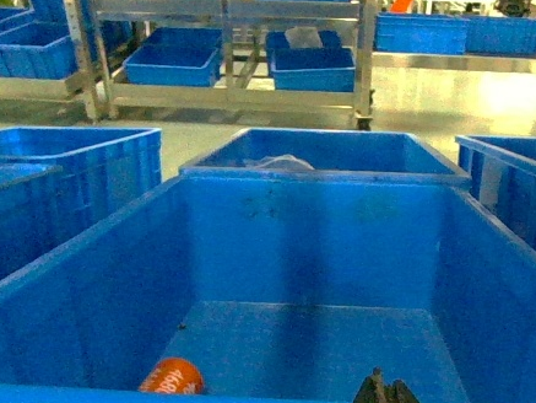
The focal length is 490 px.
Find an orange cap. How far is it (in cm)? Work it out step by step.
Location: (173, 376)
Opposite edges: (149, 375), (201, 375)
Span in pixels = 201 − 149 = 52 px
True span ≈ 4.4 cm
Distance from the camera = focal length × true span / span in pixels = 490 × 4.4 / 52 = 41.5 cm
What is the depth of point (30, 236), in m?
0.537
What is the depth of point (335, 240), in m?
0.576
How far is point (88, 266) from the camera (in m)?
0.336
